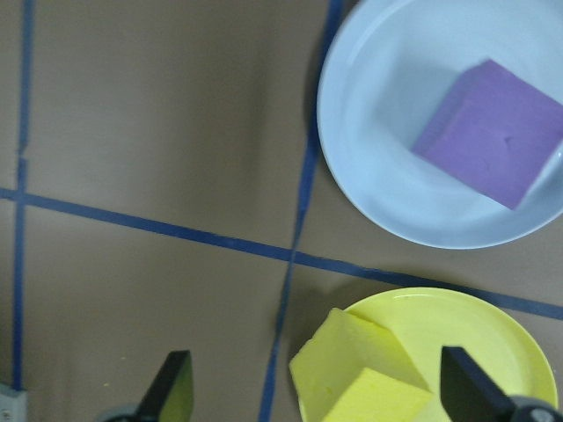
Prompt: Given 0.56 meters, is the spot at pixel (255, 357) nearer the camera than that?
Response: Yes.

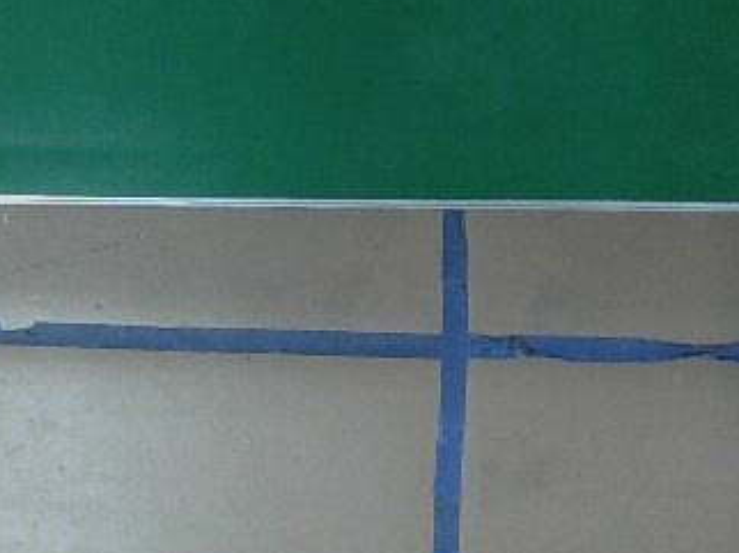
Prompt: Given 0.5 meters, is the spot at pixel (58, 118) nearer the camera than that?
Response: Yes.

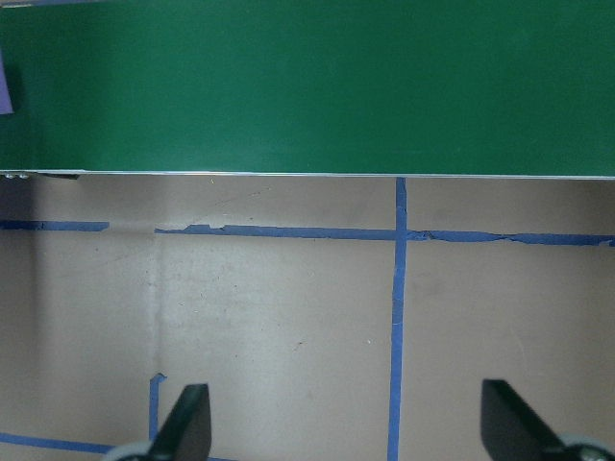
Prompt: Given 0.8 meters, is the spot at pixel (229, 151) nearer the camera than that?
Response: Yes.

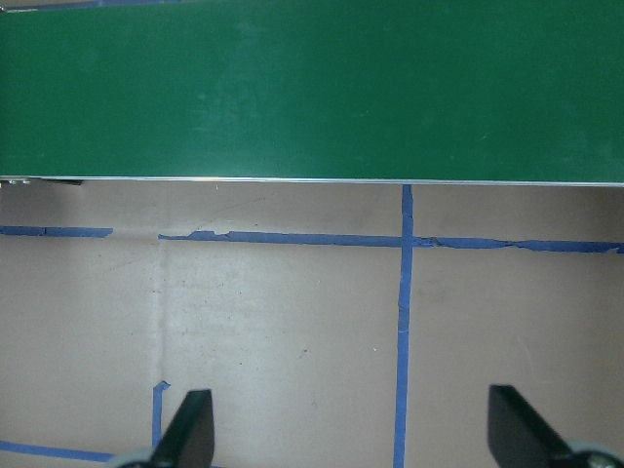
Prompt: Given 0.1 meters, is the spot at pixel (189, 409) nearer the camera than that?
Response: No.

